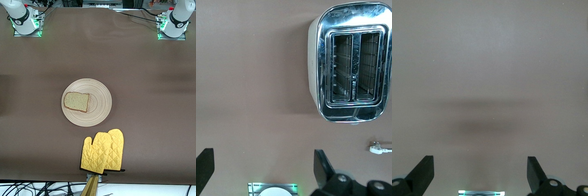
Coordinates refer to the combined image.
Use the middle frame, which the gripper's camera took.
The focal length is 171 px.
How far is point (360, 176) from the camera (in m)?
0.639
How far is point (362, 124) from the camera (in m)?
0.579
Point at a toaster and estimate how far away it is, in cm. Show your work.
Pixel: (354, 62)
Opposite edges: (348, 122), (352, 2)
Size in the image = √((352 - 348)² + (122 - 2)²) = 120 px
Physical size ≈ 24.5 cm
Distance from the camera = focal length × physical size / size in the image = 171 × 24.5 / 120 = 34.9 cm
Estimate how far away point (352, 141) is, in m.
0.599
